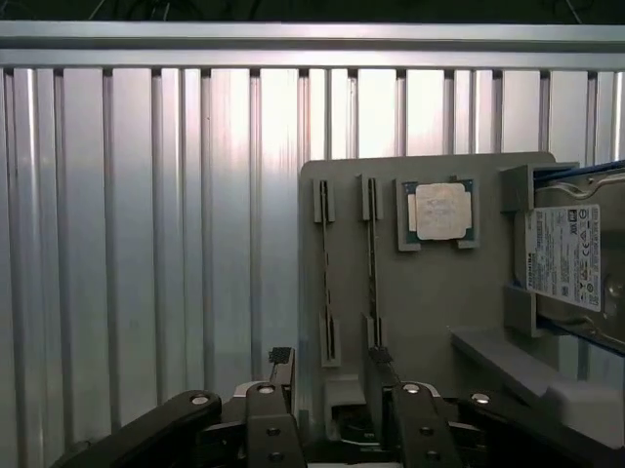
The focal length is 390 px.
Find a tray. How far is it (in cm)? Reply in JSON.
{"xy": [430, 303], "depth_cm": 30.9}
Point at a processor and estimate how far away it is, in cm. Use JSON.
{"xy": [439, 209], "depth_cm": 29.4}
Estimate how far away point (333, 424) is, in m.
0.266
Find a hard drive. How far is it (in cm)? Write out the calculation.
Position in the image: (571, 264)
Opposite edges: (570, 170), (570, 332)
Apparent size = 332 - 170 = 162 px
Physical size ≈ 10.6 cm
Distance from the camera = focal length · physical size / apparent size = 390 · 10.6 / 162 = 25.5 cm
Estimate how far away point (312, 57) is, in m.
0.310
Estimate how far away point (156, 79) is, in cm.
31.3
